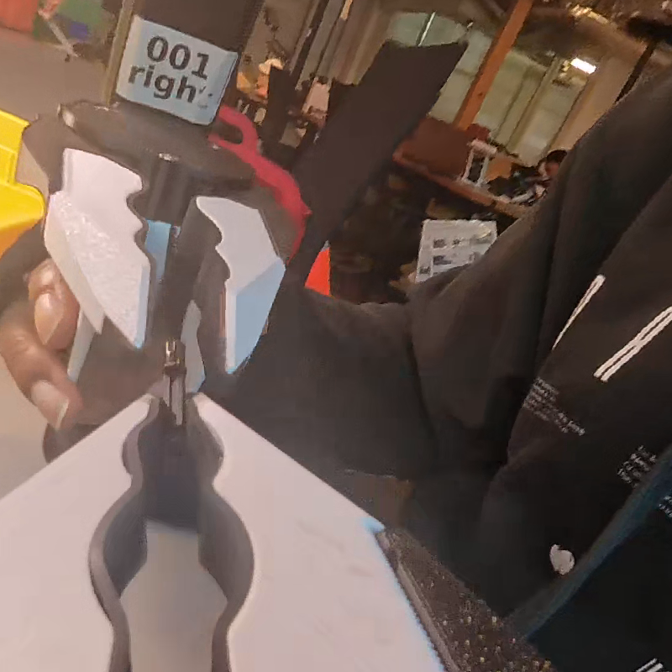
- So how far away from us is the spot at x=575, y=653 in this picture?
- Around 254mm.
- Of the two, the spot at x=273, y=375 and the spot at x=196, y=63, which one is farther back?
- The spot at x=273, y=375 is more distant.
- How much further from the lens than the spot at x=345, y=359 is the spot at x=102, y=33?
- That's about 3395mm.
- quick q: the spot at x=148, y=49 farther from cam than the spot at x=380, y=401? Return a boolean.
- false
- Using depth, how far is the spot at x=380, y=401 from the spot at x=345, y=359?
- Somewhere around 33mm.
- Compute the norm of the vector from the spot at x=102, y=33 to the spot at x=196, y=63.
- roughly 4014mm
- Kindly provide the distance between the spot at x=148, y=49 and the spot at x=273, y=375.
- Best guess: 177mm.
